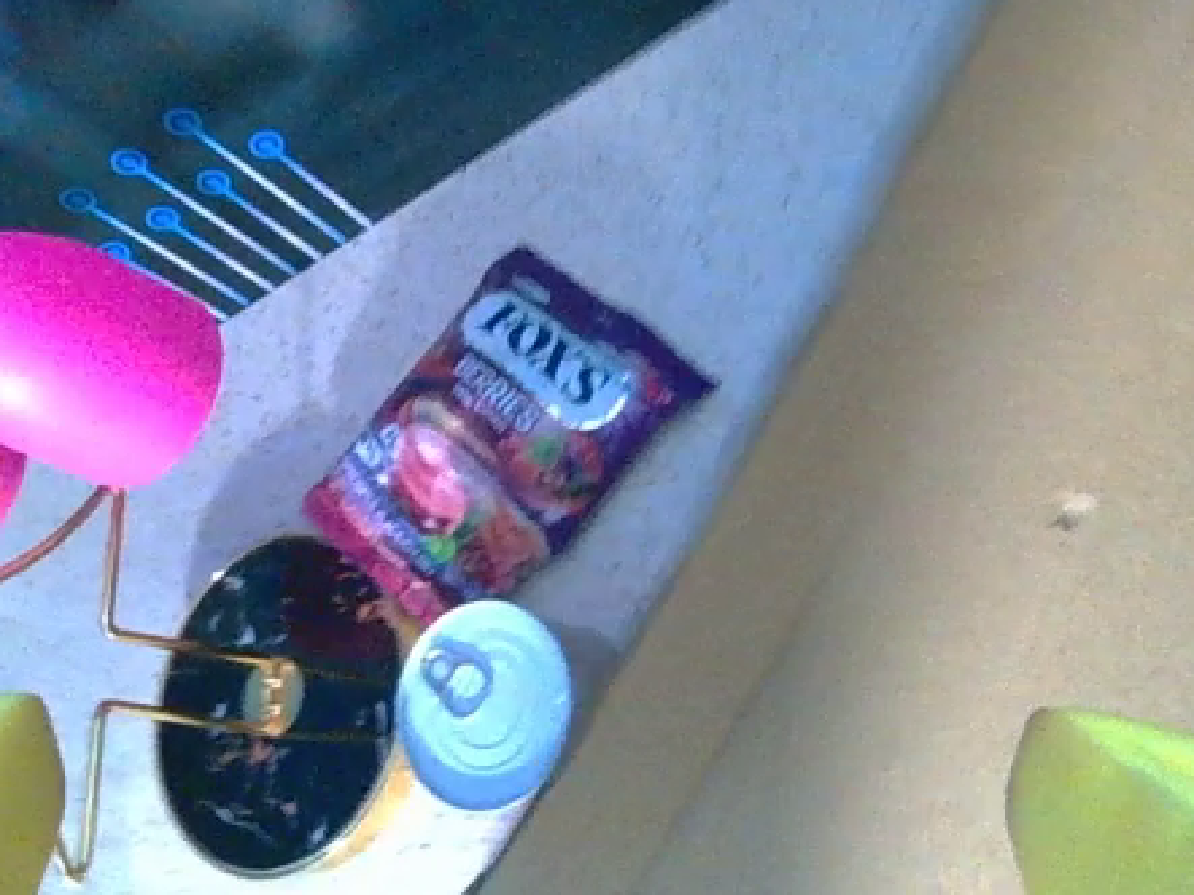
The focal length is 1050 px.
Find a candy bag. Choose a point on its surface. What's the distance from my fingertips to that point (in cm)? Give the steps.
Where the fingertips would meet: at (531, 761), depth: about 9.3 cm
Candy bag: at (526, 411), depth: about 45.2 cm
Forward = object depth - fingertip depth = 45.2 - 9.3 = 35.9 cm
Right of the fingertips: about 0.3 cm
Down from the fingertips: about -1.9 cm
Straight-line distance = sqrt(forward^2 + right^2 + down^2) = sqrt(35.9^2 + 0.3^2 + (-1.9)^2) = 36.0 cm
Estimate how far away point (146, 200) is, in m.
0.541
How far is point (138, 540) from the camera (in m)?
0.603
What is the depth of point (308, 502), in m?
0.517
